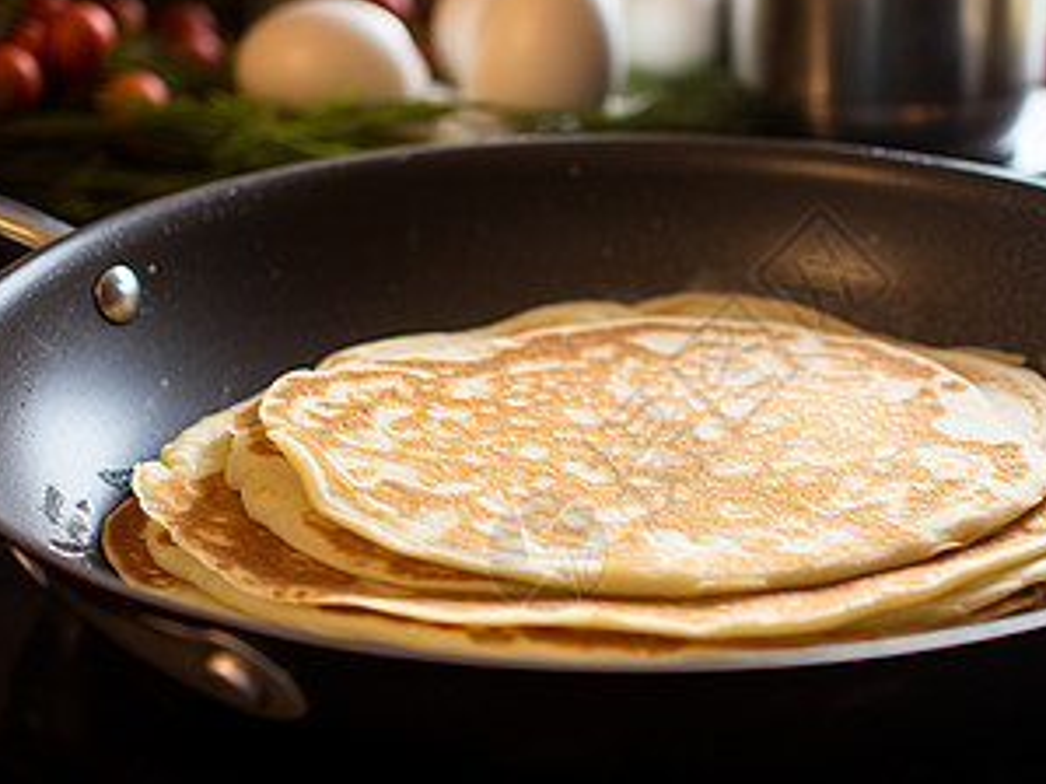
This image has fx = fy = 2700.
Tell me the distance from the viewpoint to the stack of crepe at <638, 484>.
21.3 inches
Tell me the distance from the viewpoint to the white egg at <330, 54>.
30.1 inches
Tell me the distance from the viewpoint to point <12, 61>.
28.6 inches
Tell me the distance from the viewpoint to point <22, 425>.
21.0 inches
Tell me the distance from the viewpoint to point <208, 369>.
23.7 inches
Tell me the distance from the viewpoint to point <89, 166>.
27.7 inches
